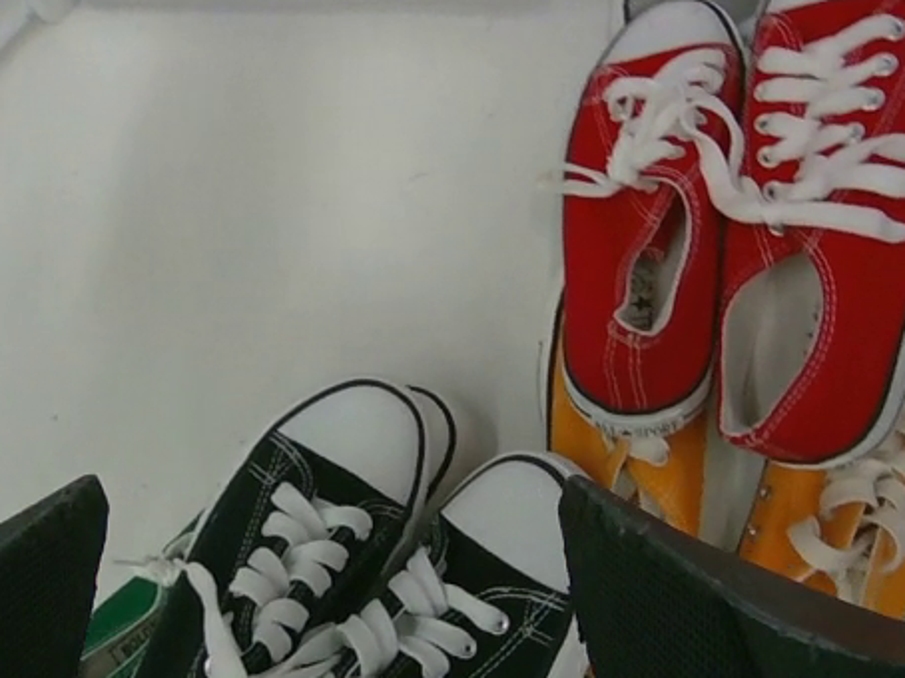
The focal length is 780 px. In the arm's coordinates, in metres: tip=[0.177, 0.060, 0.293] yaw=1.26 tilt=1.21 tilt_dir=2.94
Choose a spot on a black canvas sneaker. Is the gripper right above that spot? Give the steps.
Black canvas sneaker: at (467, 657)
Where the gripper would land: (458, 576)
Error right in the image ≈ 0.003 m
Error up in the image ≈ -0.033 m
Image right, in the arm's axes = (cos(yaw), sin(yaw)) = (cos(1.26), sin(1.26)) = (0.306, 0.952)
Image up, in the arm's axes = (-sin(yaw), cos(yaw)) = (-0.952, 0.306)
Move = error right * image right + error up * image up = 0.003 * (0.306, 0.952) + (-0.033) * (-0.952, 0.306) = (0.032, -0.007) m
Goal = tip + move = (0.177, 0.060) + (0.032, -0.007) = (0.209, 0.053) m
Distance to move = sqrt(0.032^2 + (-0.007)^2) = 0.033 m
Lined up (within 0.02 m)? 0.033 >= 0.02, so no
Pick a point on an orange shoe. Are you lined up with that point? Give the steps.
Orange shoe: at (856, 531)
Where the gripper would land: (458, 576)
Error right in the image ≈ 0.159 m
Error up in the image ≈ 0.014 m
Image right, in the arm's axes = (cos(yaw), sin(yaw)) = (cos(1.26), sin(1.26)) = (0.306, 0.952)
Image up, in the arm's axes = (-sin(yaw), cos(yaw)) = (-0.952, 0.306)
Move = error right * image right + error up * image up = 0.159 * (0.306, 0.952) + 0.014 * (-0.952, 0.306) = (0.035, 0.156) m
Goal = tip + move = (0.177, 0.060) + (0.035, 0.156) = (0.212, 0.216) m
Distance to move = sqrt(0.035^2 + 0.156^2) = 0.160 m
Lined up (within 0.02 m)? 0.160 >= 0.02, so no
